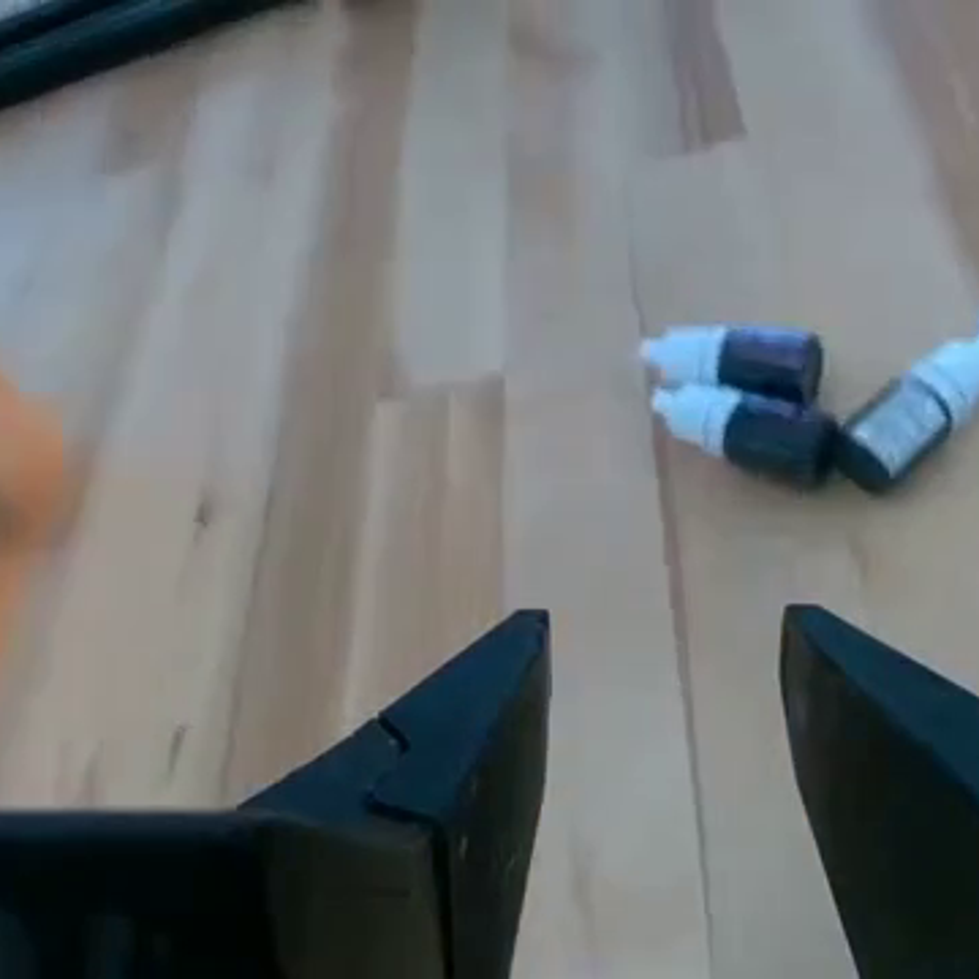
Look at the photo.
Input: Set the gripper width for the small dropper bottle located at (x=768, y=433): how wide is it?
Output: 0.7 in
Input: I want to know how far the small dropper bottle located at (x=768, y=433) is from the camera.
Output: 8.3 in
